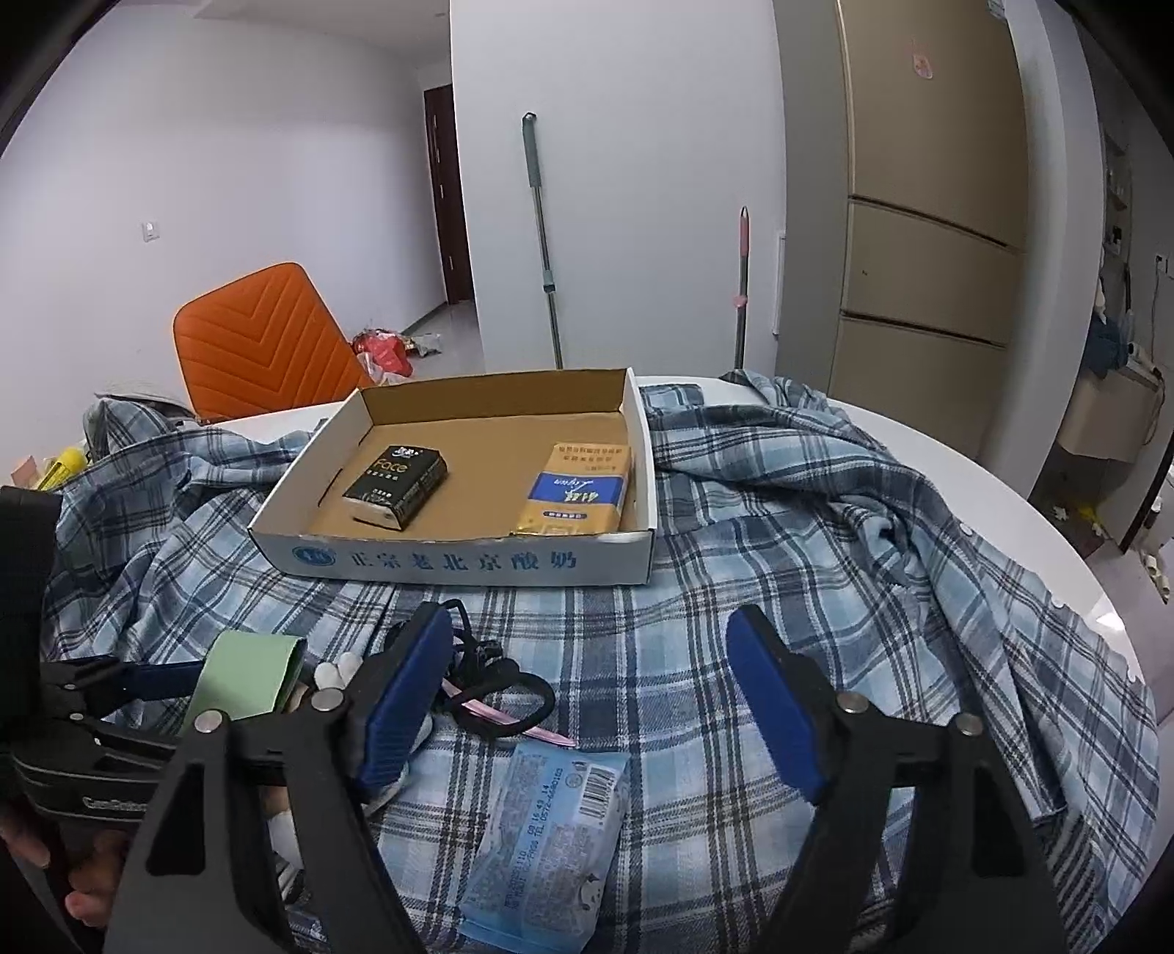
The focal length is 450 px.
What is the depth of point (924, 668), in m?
0.15
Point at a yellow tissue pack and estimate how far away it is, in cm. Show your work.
Location: (579, 487)
Opposite edges: (531, 487), (626, 492)
Span in the image = √((626 - 531)² + (492 - 487)²) = 95 px
Physical span ≈ 5.8 cm
Depth = focal length · physical span / span in the image = 450 · 5.8 / 95 = 27.5 cm
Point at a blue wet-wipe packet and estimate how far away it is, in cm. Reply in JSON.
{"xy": [551, 837], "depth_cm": 11.3}
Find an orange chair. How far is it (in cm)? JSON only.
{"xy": [265, 338], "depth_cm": 73.6}
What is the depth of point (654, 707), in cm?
17.6
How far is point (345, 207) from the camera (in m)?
2.19
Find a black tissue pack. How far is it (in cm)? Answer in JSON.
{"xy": [400, 481], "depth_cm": 28.1}
